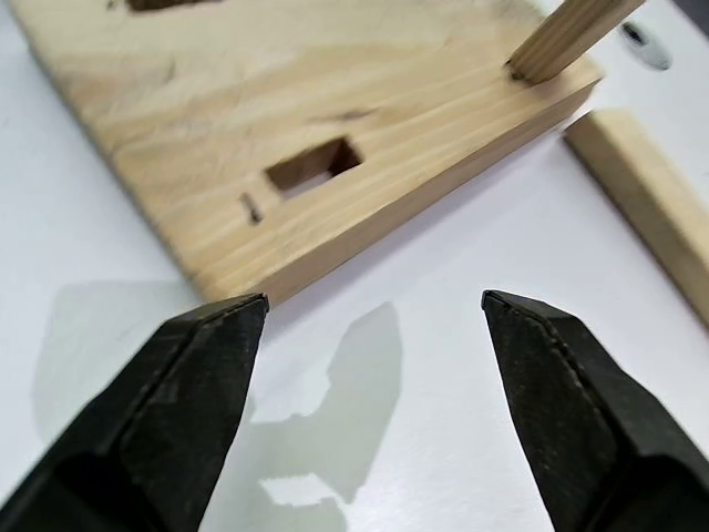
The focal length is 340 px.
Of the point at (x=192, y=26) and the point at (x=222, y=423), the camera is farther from the point at (x=192, y=26).
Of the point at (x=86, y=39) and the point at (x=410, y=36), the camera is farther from the point at (x=410, y=36).
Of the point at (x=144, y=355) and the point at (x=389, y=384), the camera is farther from the point at (x=389, y=384).
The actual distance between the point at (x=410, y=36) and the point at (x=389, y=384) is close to 15.4 centimeters.
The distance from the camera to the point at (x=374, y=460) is 11.5 centimeters.
